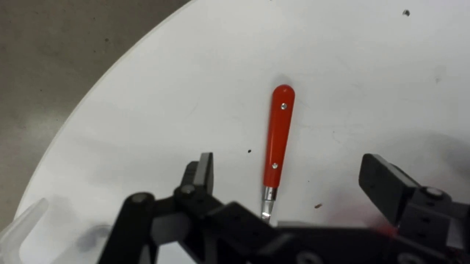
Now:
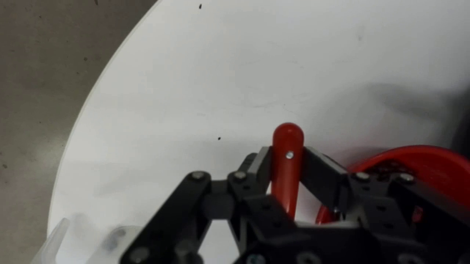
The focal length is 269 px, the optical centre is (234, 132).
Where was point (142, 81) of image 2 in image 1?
[182, 64]
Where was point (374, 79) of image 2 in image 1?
[440, 129]
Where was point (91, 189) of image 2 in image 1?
[85, 172]
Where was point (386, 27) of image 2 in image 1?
[469, 74]
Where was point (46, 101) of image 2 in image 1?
[54, 71]
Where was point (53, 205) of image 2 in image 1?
[35, 180]
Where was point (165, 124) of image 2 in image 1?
[193, 119]
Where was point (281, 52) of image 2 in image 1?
[347, 71]
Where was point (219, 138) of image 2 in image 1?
[249, 150]
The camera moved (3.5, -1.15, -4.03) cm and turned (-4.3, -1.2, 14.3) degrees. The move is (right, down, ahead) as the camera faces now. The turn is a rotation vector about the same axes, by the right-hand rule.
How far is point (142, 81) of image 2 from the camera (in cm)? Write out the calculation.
Same point in image 1: (182, 64)
Lens distortion: small
Corrected for the turn = (182, 64) rotated by (4.3, 1.2, -14.3) degrees = (169, 57)
Parallax in x = 169 - 142 = 27 px
Pixels from centre = 169 - 234 = -65 px
Depth = (focal length * move right - pixels from centre * move ahead) / parallax = (269 * 3.5 - (-65) * (-4.03)) / 27 = (941.5 - 261.95) / 27 = 679.55 / 27 = 25.2 cm
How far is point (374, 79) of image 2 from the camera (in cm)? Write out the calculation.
Same point in image 1: (440, 129)
Lens distortion: small
Corrected for the turn = (440, 129) rotated by (4.3, 1.2, -14.3) degrees = (441, 56)
Parallax in x = 441 - 374 = 67 px
Pixels from centre = 441 - 234 = 207 px
Depth = (focal length * move right - pixels from centre * move ahead) / parallax = (269 * 3.5 - 207 * (-4.03)) / 67 = (941.5 - (-834.21)) / 67 = 1775.71 / 67 = 26.5 cm
